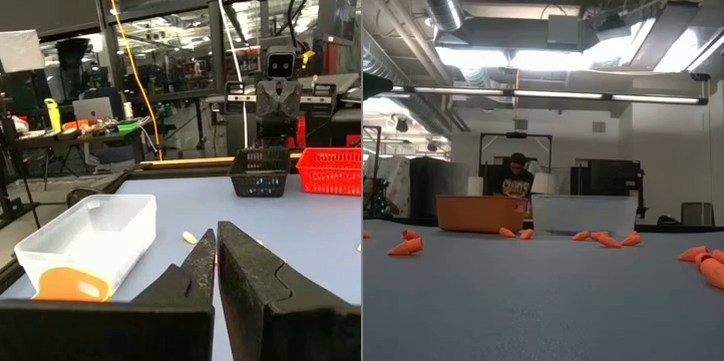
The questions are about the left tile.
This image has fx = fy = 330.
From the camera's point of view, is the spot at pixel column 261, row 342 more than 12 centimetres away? No.
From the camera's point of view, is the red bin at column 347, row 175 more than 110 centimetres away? No.
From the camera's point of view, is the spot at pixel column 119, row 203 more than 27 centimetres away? Yes.
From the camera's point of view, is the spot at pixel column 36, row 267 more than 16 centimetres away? Yes.
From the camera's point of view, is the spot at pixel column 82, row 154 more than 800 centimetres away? No.
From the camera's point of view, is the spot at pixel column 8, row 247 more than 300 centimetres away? No.
